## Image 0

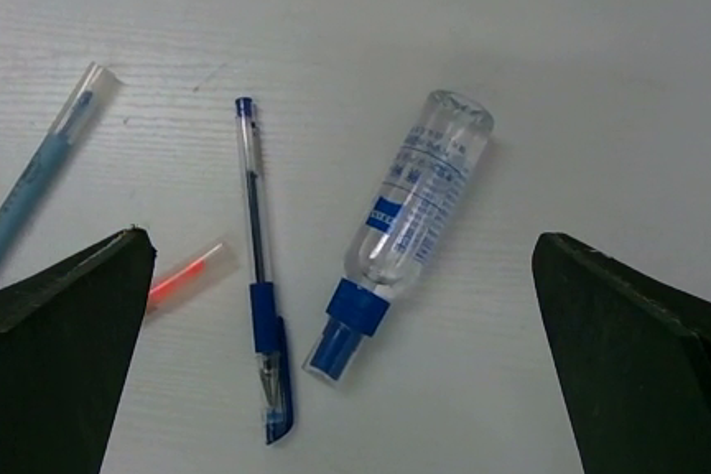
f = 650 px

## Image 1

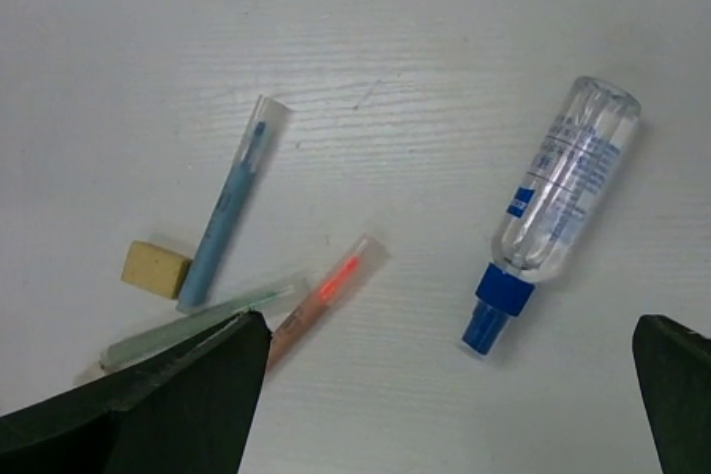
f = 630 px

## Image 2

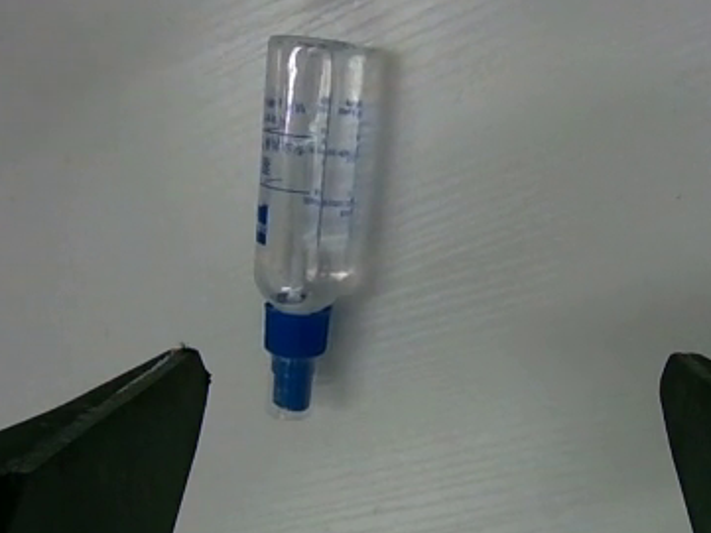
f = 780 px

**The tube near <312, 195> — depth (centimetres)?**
24.9 cm

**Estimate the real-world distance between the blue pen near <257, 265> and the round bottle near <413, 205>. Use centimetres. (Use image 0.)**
7.3 cm

